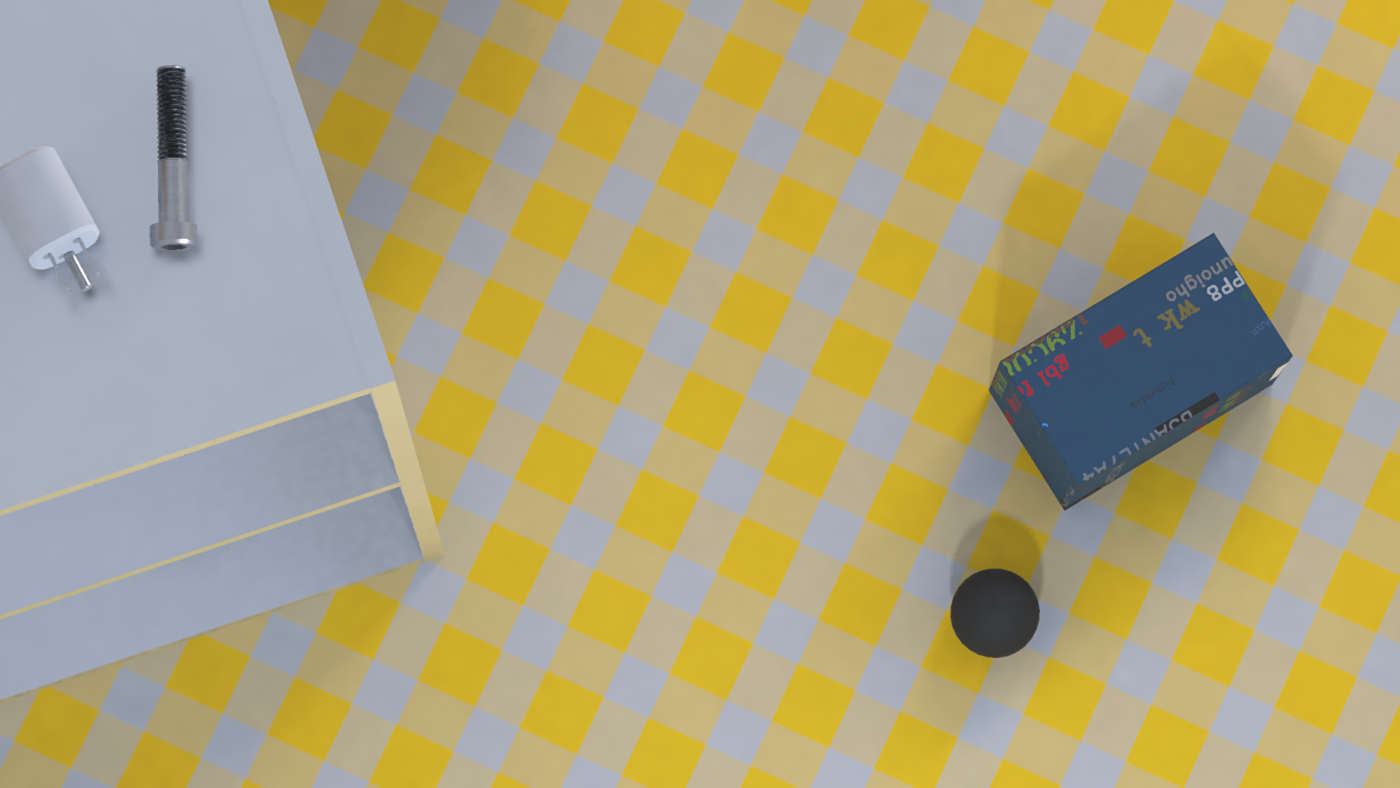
**Question:** Let me check the distance from the ball near column 995, row 613 to the box near column 1139, row 371. Report lengths in m.
**Answer:** roughly 0.13 m

**Question:** Is the distance from the camera to the bolt near column 172, row 165 smaller than the distance from the camera to the spot at column 1154, row 392?
**Answer:** yes

**Question:** Please verify whether the lens is less than 3 m from the charger near column 47, row 213.
**Answer:** yes

**Question:** Q: distance between the charger near column 47, row 213 and the bolt near column 172, row 165? Report lengths in m.
**Answer:** roughly 0.05 m

**Question:** What distance separates the ball near column 995, row 613 from the camera? Report lengths in m.
**Answer:** roughly 2.21 m

**Question:** If I'm looking through this camera, how far away is the box near column 1139, row 371? Report lengths in m.
**Answer:** roughly 2.19 m

